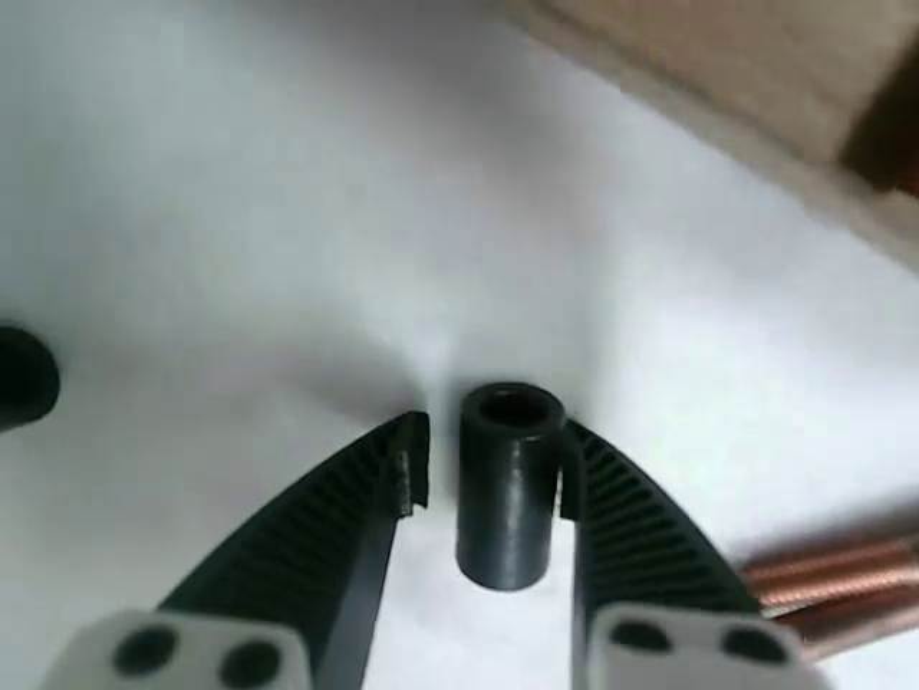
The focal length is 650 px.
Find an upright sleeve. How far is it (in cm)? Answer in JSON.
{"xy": [509, 489], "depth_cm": 10.7}
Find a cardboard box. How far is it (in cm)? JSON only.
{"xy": [718, 72], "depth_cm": 8.2}
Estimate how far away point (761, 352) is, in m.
0.101
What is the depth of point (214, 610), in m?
0.080
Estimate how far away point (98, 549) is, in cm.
12.7
